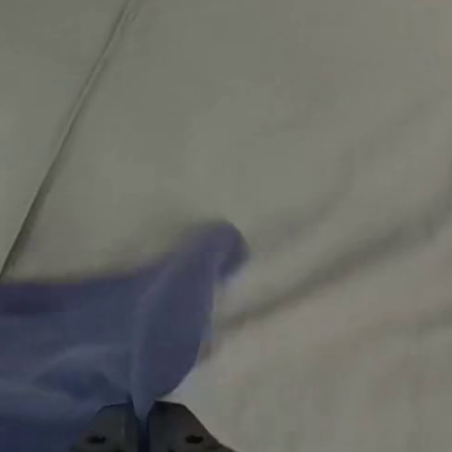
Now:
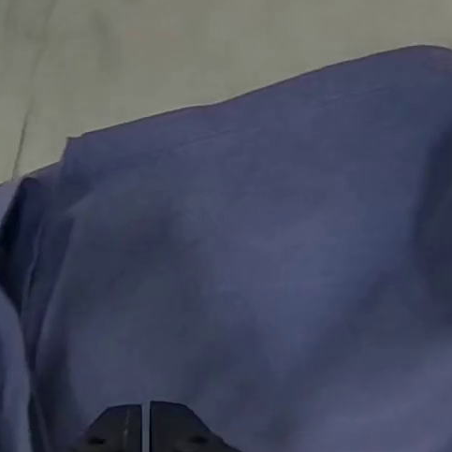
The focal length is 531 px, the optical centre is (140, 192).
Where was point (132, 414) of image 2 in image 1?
on the gripper
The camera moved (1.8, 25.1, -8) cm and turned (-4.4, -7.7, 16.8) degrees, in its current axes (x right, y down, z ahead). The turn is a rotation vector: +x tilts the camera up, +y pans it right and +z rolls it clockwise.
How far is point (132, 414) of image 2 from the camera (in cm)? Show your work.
Match in image 1: it moves with the camera, so can't triangulate
Depth by eye: about 10.3 cm
